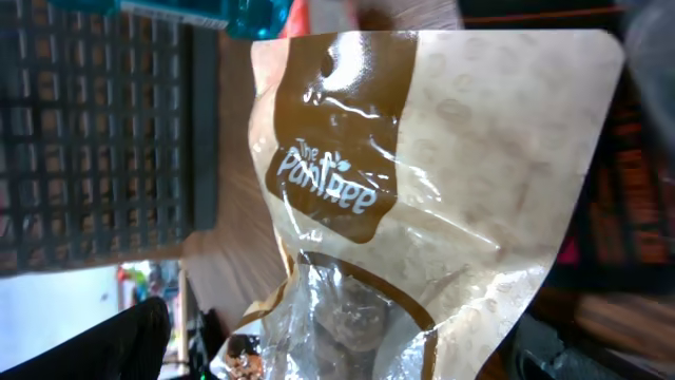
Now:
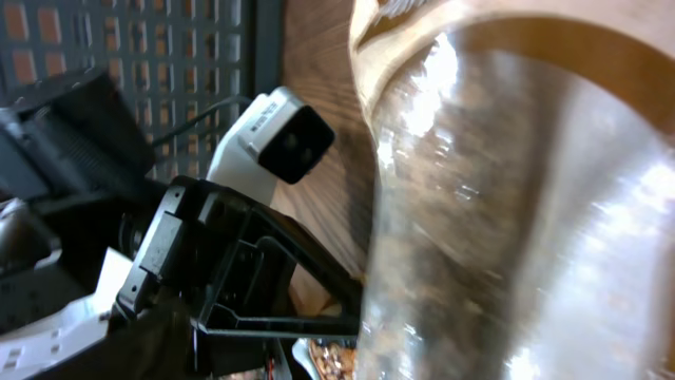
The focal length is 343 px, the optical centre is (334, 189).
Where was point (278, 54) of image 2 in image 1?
[212, 129]
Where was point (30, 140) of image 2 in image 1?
out of view
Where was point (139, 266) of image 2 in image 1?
hidden
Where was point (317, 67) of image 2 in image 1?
[243, 148]
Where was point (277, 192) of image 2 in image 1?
[217, 254]
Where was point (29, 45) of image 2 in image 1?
out of view
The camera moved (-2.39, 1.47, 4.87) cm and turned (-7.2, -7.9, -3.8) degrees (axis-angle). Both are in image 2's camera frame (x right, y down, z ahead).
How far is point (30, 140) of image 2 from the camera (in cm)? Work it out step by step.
Same point in image 1: out of view, so can't triangulate
Estimated depth: about 17.5 cm
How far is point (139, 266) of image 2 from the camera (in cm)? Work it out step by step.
Same point in image 1: hidden, so can't triangulate
Estimated depth: about 15.4 cm
